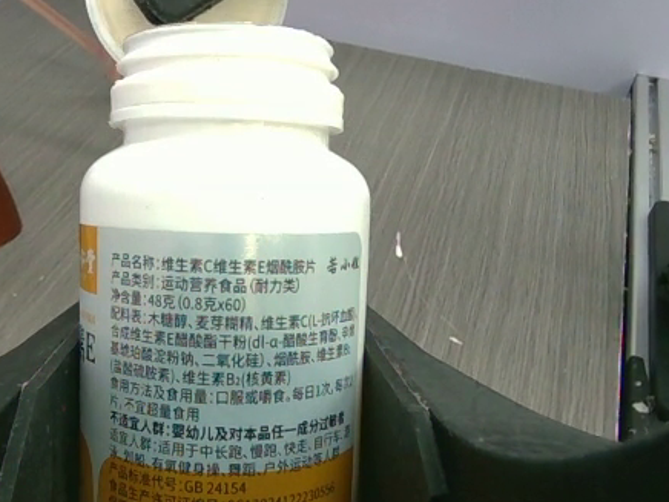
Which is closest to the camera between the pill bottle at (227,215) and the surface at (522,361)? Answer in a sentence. Of the pill bottle at (227,215) and the surface at (522,361), the lower depth value goes to the pill bottle at (227,215).
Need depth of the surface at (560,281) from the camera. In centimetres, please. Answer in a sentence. The range from the camera to the surface at (560,281) is 48.6cm.
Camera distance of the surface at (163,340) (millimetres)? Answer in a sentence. The camera sees the surface at (163,340) at a depth of 91mm.
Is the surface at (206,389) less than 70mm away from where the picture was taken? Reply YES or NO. NO.
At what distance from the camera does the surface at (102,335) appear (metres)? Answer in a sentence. The distance from the camera to the surface at (102,335) is 0.096m.
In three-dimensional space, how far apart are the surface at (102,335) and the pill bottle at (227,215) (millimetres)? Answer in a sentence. A string stretched from the surface at (102,335) to the pill bottle at (227,215) would measure 27mm.
